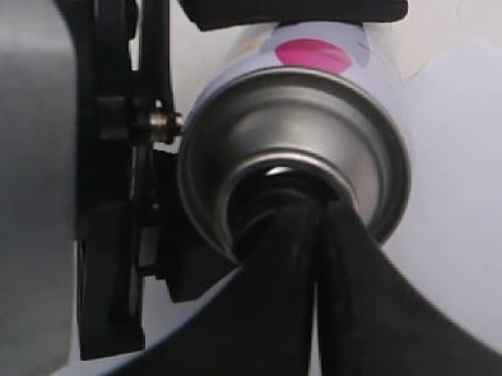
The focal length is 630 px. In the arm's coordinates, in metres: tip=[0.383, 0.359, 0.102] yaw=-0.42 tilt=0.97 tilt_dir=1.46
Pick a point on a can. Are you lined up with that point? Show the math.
Can: pixel (298, 121)
Spot straight below the gripper: (441, 374)
Error right in the picture ≈ -0.004 m
Error up in the picture ≈ 0.036 m
Picture right, in the arm's axes = (cos(yaw), sin(yaw)) = (cos(-0.42), sin(-0.42)) = (0.913, -0.408)
Picture up, in the arm's axes = (-sin(yaw), cos(yaw)) = (0.408, 0.913)
Move = error right * picture right + error up * picture up = -0.004 * (0.913, -0.408) + 0.036 * (0.408, 0.913) = (0.011, 0.035) m
New position = tip + move = (0.383, 0.359) + (0.011, 0.035) = (0.394, 0.394) m
Distance to move = sqrt(0.011^2 + 0.035^2) = 0.037 m
Lined up (within 0.02 m)? 0.037 >= 0.02, so no
